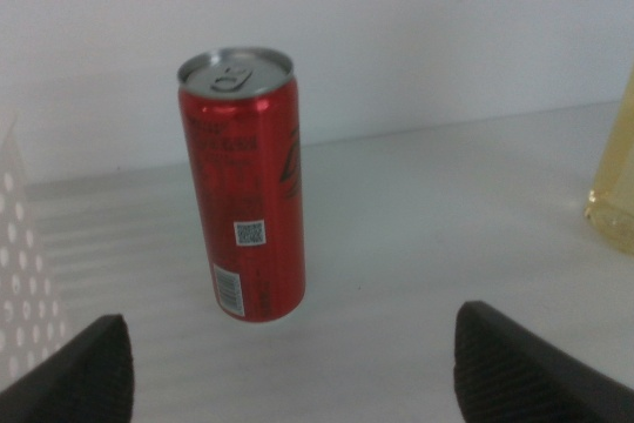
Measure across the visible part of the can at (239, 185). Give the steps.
Real size: about 5.1 cm
Opposite edges: (195, 188), (300, 182)
Apparent size = sqrt((300 - 195)^2 + (188 - 182)^2) = 105 px
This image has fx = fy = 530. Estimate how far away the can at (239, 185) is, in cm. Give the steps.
Depth = focal length * real size / apparent size = 530 * 5.1 / 105 = 25.7 cm
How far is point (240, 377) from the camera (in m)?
0.287
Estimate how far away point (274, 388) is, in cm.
28.0
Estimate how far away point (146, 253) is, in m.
0.378
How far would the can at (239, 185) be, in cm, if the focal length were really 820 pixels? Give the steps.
Depth = focal length * real size / apparent size = 820 * 5.1 / 105 = 39.8 cm
